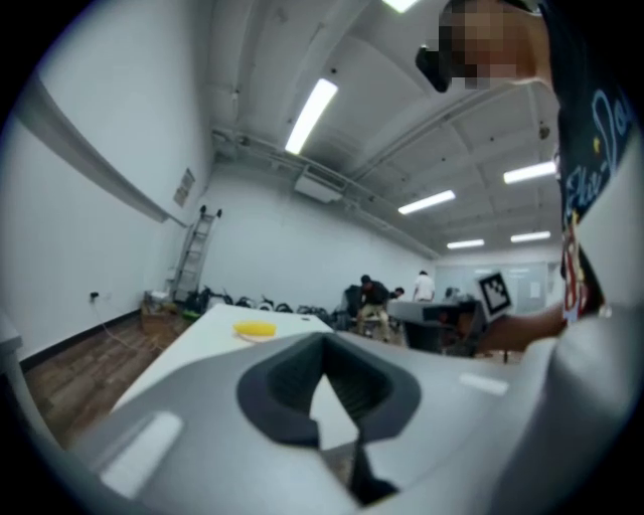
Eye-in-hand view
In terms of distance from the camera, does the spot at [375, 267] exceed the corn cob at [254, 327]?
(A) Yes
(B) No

(A)

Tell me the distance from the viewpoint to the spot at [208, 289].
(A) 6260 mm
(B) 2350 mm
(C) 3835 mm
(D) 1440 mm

(B)

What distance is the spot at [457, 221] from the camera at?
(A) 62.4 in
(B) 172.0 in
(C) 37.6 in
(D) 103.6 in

(B)

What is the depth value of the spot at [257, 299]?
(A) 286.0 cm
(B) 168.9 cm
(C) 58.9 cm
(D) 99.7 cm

(A)

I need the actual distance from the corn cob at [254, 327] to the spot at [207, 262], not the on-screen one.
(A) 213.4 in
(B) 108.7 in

(B)

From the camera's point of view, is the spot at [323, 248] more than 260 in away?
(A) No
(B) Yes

(A)

